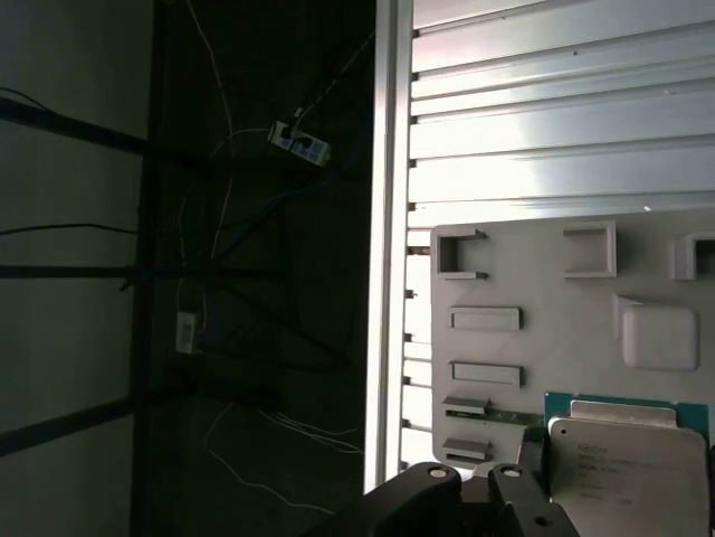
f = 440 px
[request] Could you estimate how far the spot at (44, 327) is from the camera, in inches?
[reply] 50.2
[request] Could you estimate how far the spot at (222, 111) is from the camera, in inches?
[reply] 57.1
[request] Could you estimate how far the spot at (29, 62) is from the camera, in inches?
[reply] 46.0
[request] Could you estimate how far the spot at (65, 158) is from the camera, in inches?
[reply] 51.0
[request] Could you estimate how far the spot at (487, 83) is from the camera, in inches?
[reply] 14.2
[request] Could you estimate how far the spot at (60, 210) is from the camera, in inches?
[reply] 50.6
